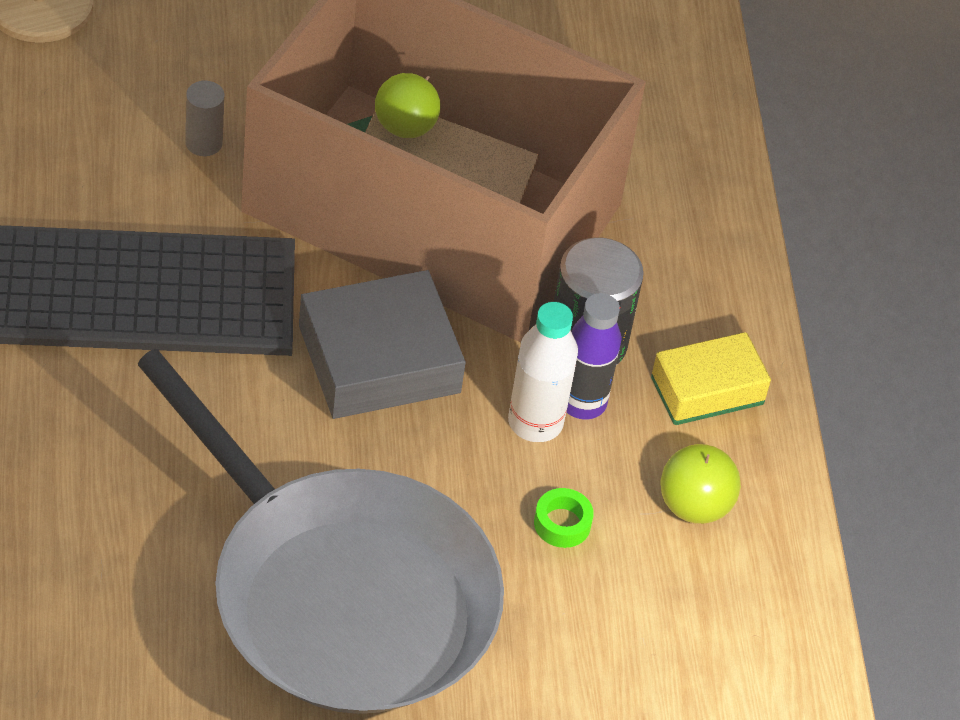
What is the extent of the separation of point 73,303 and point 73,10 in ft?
1.205

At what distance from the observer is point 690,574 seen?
249.9 centimetres

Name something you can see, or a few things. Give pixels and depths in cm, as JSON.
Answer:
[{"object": "pan", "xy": [347, 577], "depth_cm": 245.9}]

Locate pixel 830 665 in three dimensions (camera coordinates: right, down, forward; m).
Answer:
(0.297, 0.259, 2.456)

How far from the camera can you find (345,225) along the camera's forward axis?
2643 millimetres

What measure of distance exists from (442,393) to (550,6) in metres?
0.513

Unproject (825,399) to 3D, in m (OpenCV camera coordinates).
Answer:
(0.428, 0.049, 3.590)

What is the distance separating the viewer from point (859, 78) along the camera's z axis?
155.07 inches

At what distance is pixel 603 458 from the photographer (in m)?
2.567

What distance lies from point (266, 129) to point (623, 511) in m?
0.469

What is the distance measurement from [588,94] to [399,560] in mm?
484

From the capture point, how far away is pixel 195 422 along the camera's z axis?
2477mm

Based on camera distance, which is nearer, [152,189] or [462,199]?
[462,199]

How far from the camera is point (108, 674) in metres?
2.382

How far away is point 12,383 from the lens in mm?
2556

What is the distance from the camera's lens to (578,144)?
106.77 inches
